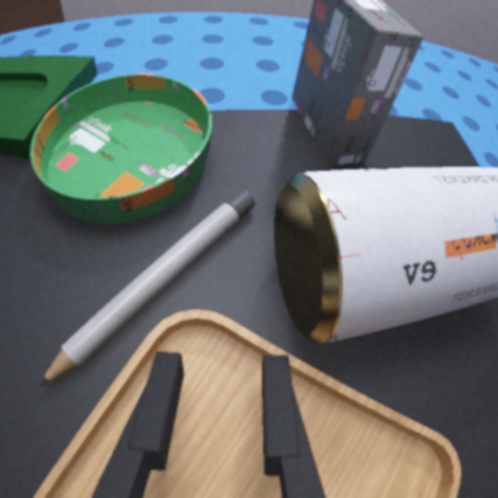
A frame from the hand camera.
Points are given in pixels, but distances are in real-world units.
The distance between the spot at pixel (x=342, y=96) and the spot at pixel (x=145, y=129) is 0.118 metres.
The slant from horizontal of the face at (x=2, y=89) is 0 degrees.
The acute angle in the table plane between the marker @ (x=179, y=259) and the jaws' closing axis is 50 degrees.
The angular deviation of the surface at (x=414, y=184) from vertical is 75 degrees.
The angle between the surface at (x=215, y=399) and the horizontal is 0 degrees.
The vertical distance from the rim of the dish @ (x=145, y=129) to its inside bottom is 0.021 metres.
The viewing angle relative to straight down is 30 degrees.
